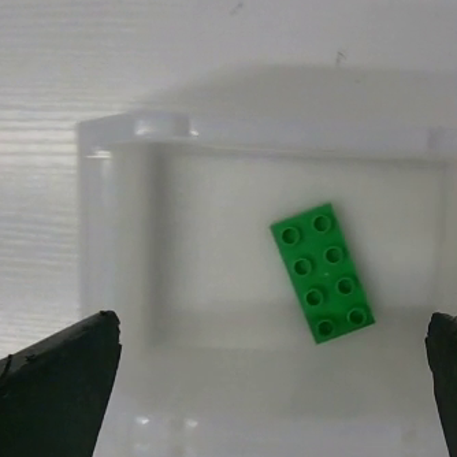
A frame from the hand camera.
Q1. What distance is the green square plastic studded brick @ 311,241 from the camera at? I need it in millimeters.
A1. Roughly 259 millimeters from the viewpoint.

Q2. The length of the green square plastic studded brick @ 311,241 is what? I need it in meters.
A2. Approximately 0.06 meters.

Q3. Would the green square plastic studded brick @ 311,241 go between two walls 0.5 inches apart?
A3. No

